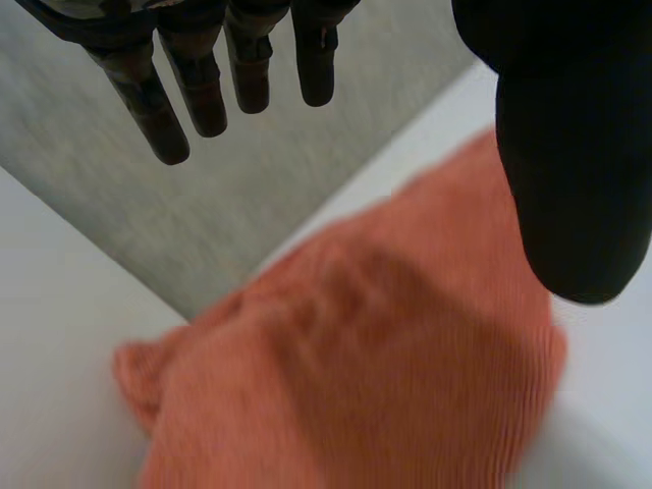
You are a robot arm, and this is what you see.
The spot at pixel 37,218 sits 16.3 in from the camera.
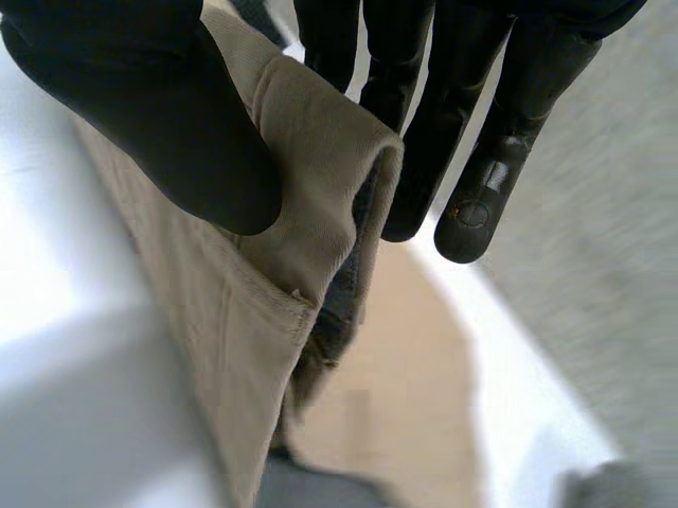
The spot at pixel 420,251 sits 23.0 in from the camera.
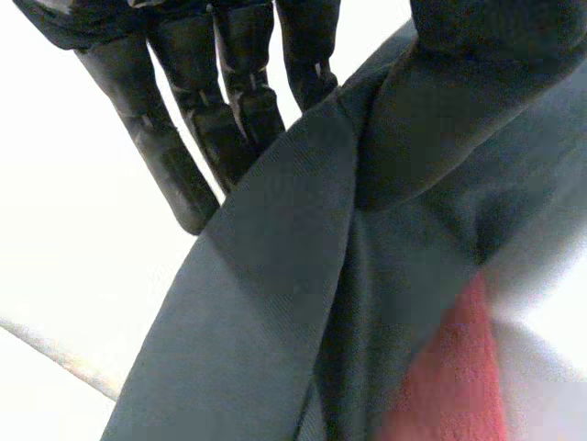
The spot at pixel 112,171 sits 17.1 in from the camera.
